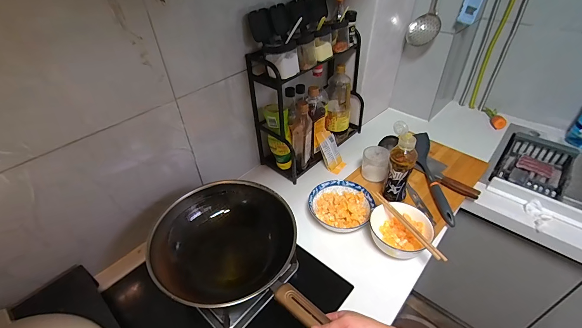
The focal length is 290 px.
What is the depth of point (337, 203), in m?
0.802
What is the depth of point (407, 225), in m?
0.712
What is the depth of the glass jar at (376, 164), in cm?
91.8
